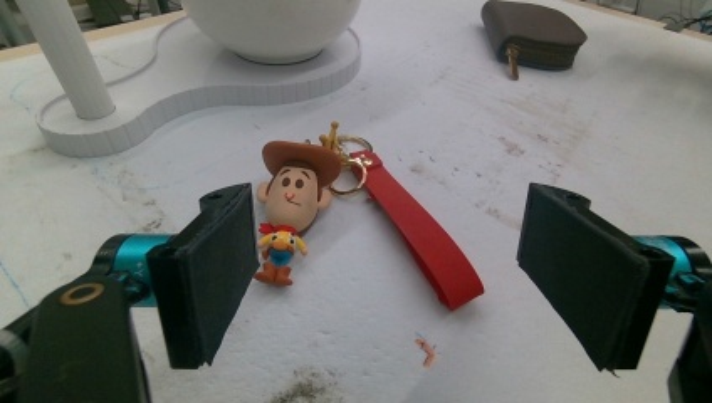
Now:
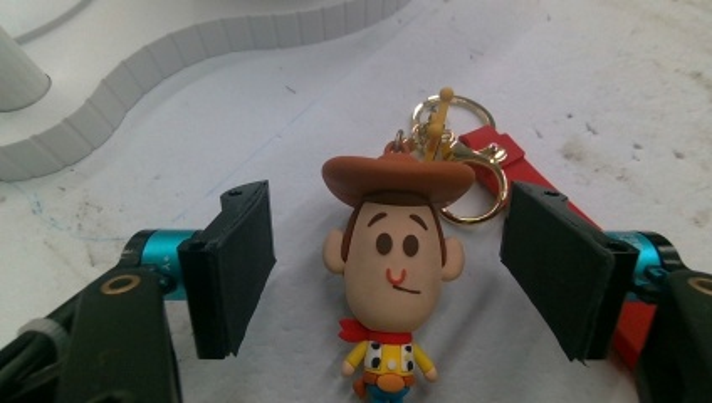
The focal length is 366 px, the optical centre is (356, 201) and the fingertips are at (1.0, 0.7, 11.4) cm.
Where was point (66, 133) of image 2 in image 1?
[121, 133]
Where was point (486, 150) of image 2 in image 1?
[359, 158]
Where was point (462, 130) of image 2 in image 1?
[351, 150]
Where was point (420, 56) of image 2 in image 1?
[339, 116]
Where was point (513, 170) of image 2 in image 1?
[374, 170]
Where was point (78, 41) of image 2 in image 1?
[134, 89]
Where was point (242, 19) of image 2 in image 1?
[233, 86]
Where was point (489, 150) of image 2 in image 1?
[360, 158]
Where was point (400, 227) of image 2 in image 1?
[295, 175]
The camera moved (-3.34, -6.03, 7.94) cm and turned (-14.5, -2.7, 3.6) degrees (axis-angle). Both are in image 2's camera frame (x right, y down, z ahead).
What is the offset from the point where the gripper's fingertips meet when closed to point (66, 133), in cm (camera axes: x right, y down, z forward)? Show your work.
Same point in image 1: (121, 133)
Lens distortion: small
Corrected for the turn = (121, 133) rotated by (14.5, 2.7, -3.6) degrees = (121, 50)
Shift in y = 50 - 133 = -83 px
Pixels from centre = 50 - 201 = -151 px
Depth = (focal length × move down - pixels from centre × move ahead) / shift = (366 × (-6.03) - (-151) × 7.94) / (-83) = (-2206.98 - (-1198.94)) / (-83) = -1008.04 / (-83) = 12.1 cm
Right of the camera = (x - centre x) × depth / focal length = (66 - 356) × 12.1 / 366 = -9.6 cm
Down from the camera = (y - centre y) × depth / focal length = (133 - 201) × 12.1 / 366 = -2.2 cm
Offset = (right, down, depth) - fingertips = (-9.6, -2.2, 12.1) - (1.0, 0.7, 11.4) = (-10.6, -2.9, 0.7) cm
Between the fingers? no
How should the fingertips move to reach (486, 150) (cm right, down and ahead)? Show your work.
Same point in image 1: (359, 158)
Lens distortion: small
Corrected for the turn = (359, 158) rotated by (14.5, 2.7, -3.6) degrees = (371, 58)
Shift in x = 371 - 486 = -115 px
Pixels from centre = 371 - 356 = 15 px
Depth = (focal length × move right - pixels from centre × move ahead) / shift = (366 × (-3.34) - 15 × 7.94) / (-115) = (-1222.44 - 119.1) / (-115) = -1341.54 / (-115) = 11.7 cm
Right of the camera = (x - centre x) × depth / focal length = (486 - 356) × 11.7 / 366 = 4.2 cm
Down from the camera = (y - centre y) × depth / focal length = (150 - 201) × 11.7 / 366 = -1.6 cm
Offset = (right, down, depth) - fingertips = (4.2, -1.6, 11.7) - (1.0, 0.7, 11.4) = (3.2, -2.3, 0.3) cm
Between the fingers? no
